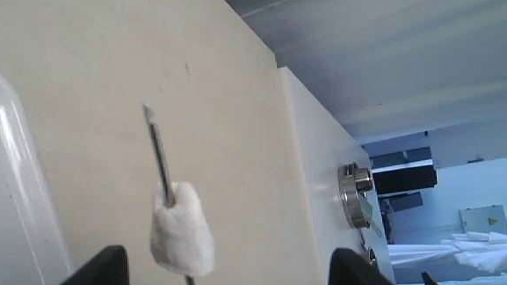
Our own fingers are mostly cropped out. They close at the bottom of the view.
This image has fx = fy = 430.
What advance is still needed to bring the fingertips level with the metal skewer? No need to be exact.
approximately 308 mm
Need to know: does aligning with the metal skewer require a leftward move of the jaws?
yes
